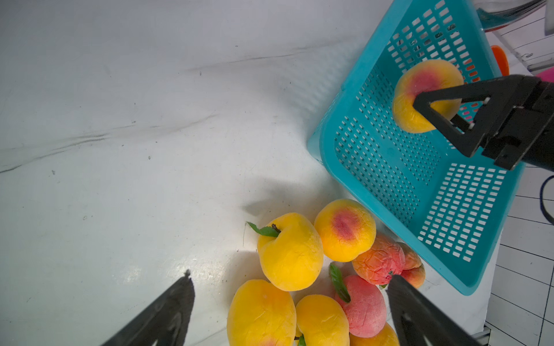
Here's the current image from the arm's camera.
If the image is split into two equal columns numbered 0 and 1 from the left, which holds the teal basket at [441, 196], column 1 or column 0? column 1
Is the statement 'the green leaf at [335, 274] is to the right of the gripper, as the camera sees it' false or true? true
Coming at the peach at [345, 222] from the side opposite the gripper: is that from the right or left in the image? right
